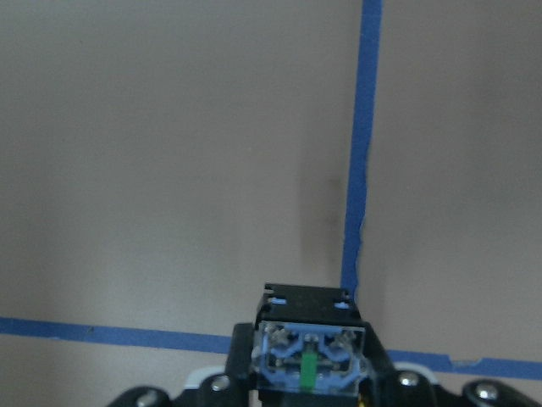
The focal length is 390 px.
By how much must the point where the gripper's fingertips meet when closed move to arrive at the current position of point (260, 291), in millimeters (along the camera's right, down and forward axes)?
(-18, -12, 47)

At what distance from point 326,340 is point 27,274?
0.176m

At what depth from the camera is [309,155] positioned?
20.0cm

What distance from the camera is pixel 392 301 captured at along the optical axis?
0.202m

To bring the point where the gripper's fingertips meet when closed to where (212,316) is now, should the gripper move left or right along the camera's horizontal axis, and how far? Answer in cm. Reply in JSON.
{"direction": "left", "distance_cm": 4.4}

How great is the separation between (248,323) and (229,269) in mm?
55

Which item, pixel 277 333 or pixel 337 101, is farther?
pixel 337 101

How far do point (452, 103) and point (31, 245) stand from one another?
0.764ft

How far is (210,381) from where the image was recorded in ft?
0.369

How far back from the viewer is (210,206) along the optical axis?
206mm

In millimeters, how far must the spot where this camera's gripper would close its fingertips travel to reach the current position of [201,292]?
71

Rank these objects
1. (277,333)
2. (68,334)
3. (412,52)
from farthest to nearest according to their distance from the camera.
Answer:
(68,334) > (412,52) > (277,333)

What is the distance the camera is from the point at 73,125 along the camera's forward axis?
0.208m

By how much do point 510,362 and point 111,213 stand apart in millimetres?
222

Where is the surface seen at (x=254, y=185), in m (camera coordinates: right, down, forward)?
(-0.009, -0.010, 0.203)

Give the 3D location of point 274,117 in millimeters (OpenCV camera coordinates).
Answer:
(1, -44, 199)

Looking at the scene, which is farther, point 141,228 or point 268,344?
point 141,228

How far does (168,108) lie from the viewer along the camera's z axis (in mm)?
203

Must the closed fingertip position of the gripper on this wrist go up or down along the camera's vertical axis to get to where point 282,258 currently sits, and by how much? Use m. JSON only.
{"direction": "up", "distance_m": 0.030}

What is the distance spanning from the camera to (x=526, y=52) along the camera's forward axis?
188 mm

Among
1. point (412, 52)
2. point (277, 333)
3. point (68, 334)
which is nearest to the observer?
point (277, 333)

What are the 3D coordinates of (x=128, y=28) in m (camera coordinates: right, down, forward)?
(-0.074, -0.090, 0.201)

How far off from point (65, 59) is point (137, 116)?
48 millimetres

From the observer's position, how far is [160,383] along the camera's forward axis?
216 millimetres

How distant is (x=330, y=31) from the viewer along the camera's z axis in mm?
194

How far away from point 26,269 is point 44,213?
3.3 centimetres

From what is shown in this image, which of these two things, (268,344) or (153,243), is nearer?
(268,344)
